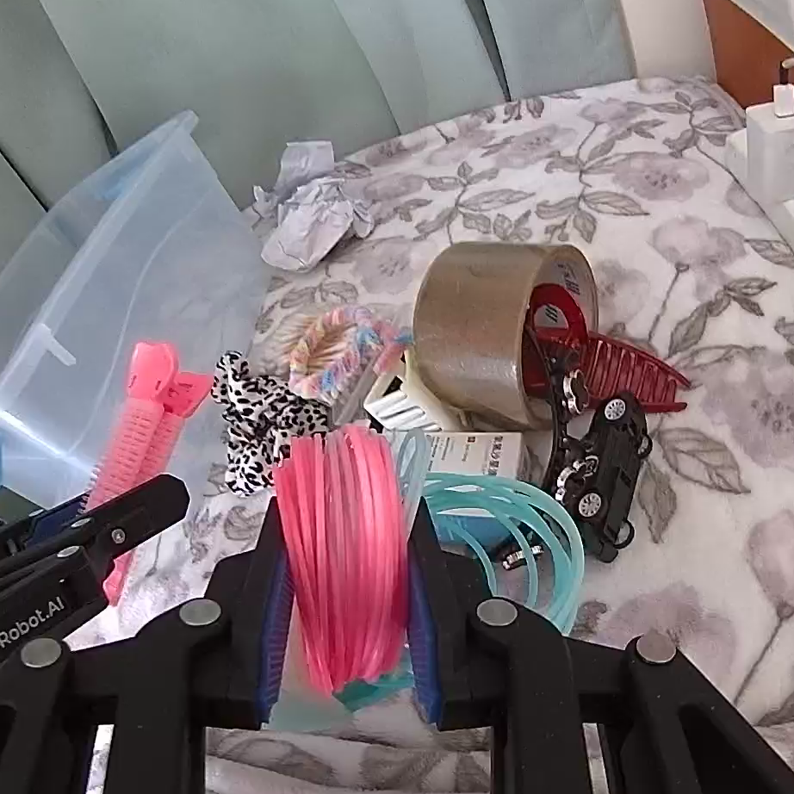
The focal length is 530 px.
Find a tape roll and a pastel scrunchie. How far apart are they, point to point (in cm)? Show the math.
Tape roll: at (504, 317), depth ≈ 20.0 cm
Pastel scrunchie: at (340, 347), depth ≈ 32.5 cm
Offset in the image plane ≈ 6.5 cm
Depth offset = 32.5 - 20.0 = 12.5 cm
Distance = √(offset in the image plane² + depth offset²) = √(6.5² + 12.5²) = 14.1 cm
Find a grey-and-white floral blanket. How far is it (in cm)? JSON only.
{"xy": [719, 455], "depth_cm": 18.8}
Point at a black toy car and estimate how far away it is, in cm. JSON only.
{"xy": [611, 455], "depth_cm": 19.3}
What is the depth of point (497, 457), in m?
0.223
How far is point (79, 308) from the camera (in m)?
0.257
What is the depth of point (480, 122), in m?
0.449
